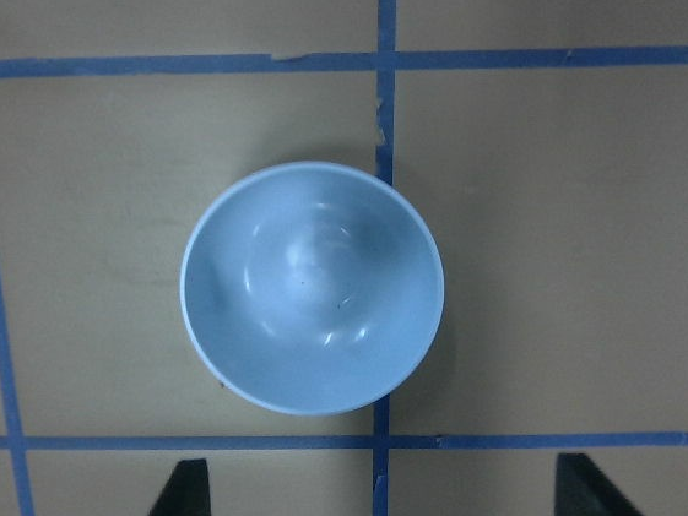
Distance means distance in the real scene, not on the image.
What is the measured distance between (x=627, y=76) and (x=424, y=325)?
0.567ft

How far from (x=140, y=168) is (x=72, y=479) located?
0.687 feet

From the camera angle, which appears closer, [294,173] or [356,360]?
[294,173]

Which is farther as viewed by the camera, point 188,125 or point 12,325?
point 12,325

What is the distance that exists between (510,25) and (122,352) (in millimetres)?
291

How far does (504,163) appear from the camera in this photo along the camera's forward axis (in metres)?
0.316

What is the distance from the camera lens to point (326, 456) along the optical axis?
0.358 metres

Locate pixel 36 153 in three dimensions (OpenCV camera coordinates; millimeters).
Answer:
(-174, -59, 319)

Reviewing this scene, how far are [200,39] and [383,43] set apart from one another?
9.9 centimetres

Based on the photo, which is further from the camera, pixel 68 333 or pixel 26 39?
pixel 68 333

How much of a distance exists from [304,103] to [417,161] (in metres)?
0.070

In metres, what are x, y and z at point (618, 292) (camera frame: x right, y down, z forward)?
(0.160, 0.020, 0.332)

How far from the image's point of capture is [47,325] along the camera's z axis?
0.342 m

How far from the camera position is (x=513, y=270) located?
330 mm

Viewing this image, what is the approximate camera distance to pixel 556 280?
331 mm

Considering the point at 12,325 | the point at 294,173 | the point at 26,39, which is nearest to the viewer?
the point at 294,173

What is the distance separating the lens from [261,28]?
0.304 metres

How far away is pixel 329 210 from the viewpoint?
0.304 m

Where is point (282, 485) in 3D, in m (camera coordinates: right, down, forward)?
(-0.039, 0.147, 0.363)

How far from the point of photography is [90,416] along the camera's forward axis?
1.163 feet

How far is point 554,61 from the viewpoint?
306 millimetres

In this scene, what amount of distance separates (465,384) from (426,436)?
0.042m

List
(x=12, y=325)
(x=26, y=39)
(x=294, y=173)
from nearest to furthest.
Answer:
1. (x=294, y=173)
2. (x=26, y=39)
3. (x=12, y=325)
